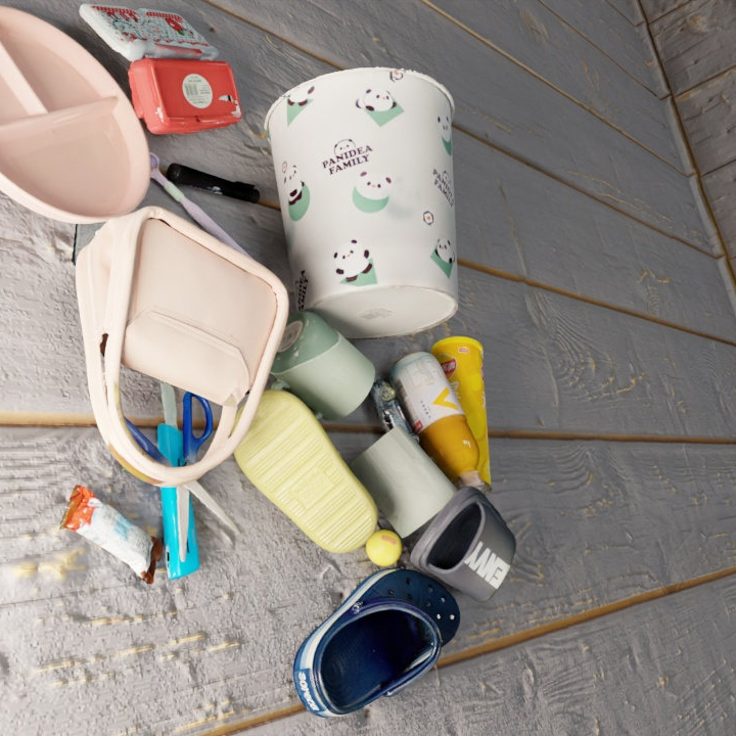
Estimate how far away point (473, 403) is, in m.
1.206
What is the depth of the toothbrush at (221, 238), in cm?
94.2
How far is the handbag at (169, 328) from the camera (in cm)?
85.0
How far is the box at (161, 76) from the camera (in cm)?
102.3
